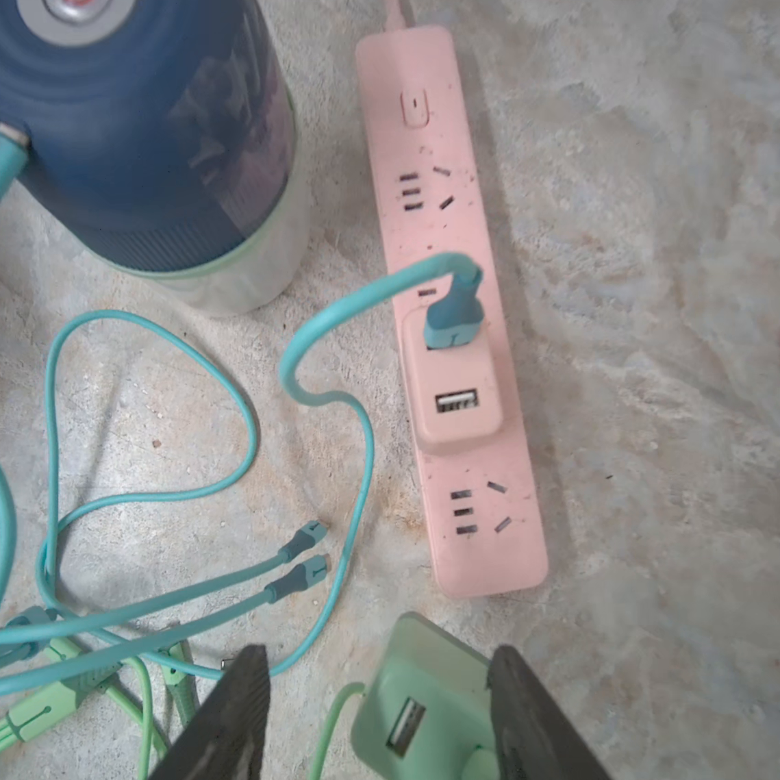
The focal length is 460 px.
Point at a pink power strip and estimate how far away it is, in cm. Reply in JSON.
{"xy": [470, 442], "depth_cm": 14.2}
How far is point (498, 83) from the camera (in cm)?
23.8
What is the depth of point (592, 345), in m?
0.219
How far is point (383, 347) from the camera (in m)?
0.220
